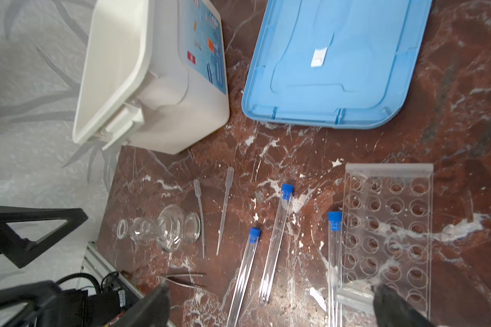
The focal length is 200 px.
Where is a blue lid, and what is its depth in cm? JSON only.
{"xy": [363, 38], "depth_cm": 26.6}
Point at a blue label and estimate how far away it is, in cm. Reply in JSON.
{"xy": [201, 49], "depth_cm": 35.5}
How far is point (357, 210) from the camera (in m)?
0.237
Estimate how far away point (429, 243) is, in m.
0.197
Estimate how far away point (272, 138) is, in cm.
32.7
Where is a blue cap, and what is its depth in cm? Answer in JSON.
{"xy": [255, 232], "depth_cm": 30.3}
